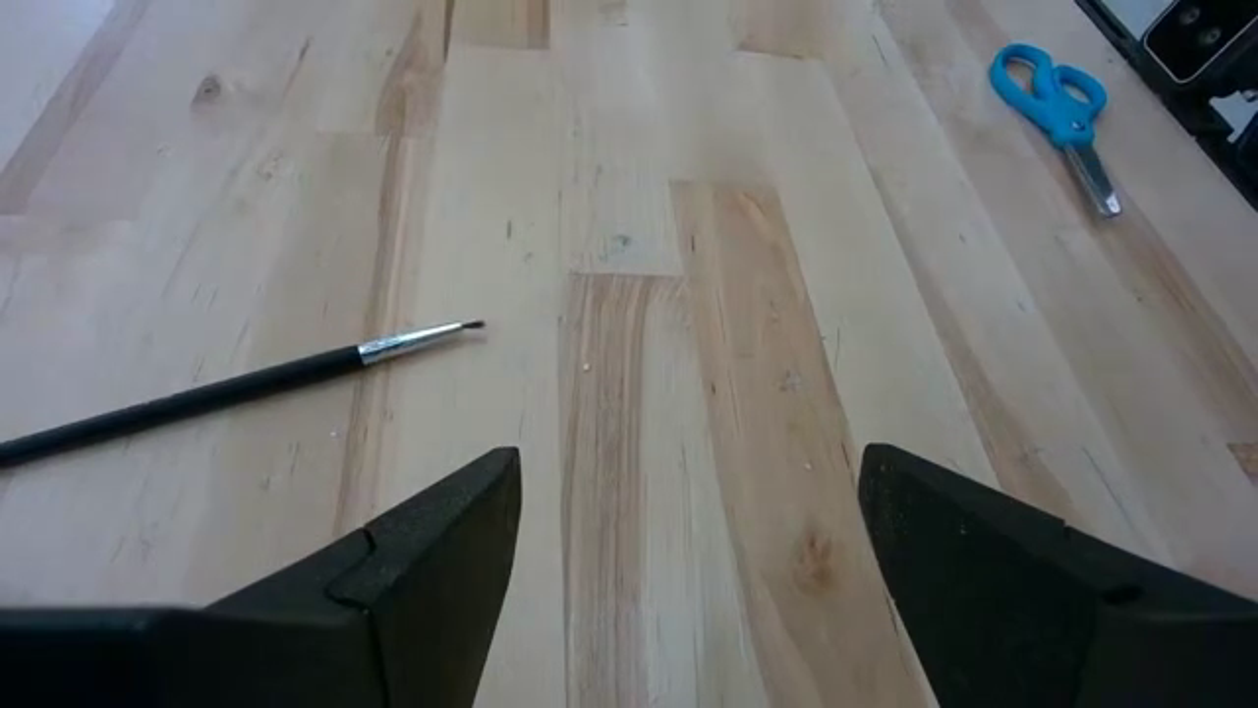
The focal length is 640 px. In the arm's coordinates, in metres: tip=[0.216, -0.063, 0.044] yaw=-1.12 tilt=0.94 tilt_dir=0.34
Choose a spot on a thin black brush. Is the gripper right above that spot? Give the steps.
Thin black brush: at (234, 394)
Spot straight below the gripper: (641, 566)
Offset right in the image ~ -0.108 m
Offset up in the image ~ 0.039 m
Image right, in the arm's axes = (cos(yaw), sin(yaw)) = (cos(-1.12), sin(-1.12)) = (0.436, -0.900)
Image up, in the arm's axes = (-sin(yaw), cos(yaw)) = (0.900, 0.436)
Move = offset right * image right + offset up * image up = -0.108 * (0.436, -0.900) + 0.039 * (0.900, 0.436) = (-0.012, 0.114) m
New position = tip + move = (0.216, -0.063) + (-0.012, 0.114) = (0.204, 0.051) m
Length of the move = sqrt((-0.012)**2 + 0.114**2) = 0.115 m
Lined up (within 0.02 m)? 0.115 >= 0.02, so no
